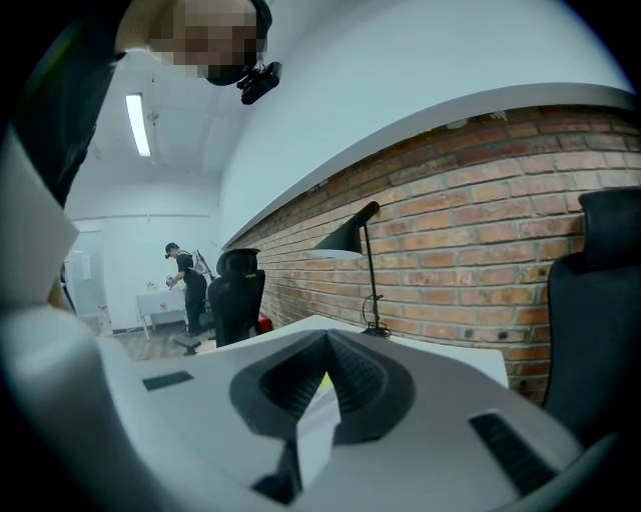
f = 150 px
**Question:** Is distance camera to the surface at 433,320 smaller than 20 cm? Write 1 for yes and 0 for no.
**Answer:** 0

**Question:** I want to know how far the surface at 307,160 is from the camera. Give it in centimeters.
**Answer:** 61.1 cm

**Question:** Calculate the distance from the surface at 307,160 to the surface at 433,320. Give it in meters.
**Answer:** 0.799 m

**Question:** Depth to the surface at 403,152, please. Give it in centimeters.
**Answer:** 44.7 cm

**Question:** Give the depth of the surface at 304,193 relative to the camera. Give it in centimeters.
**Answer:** 86.2 cm

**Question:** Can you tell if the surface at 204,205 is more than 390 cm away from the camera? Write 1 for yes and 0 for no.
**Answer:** 0

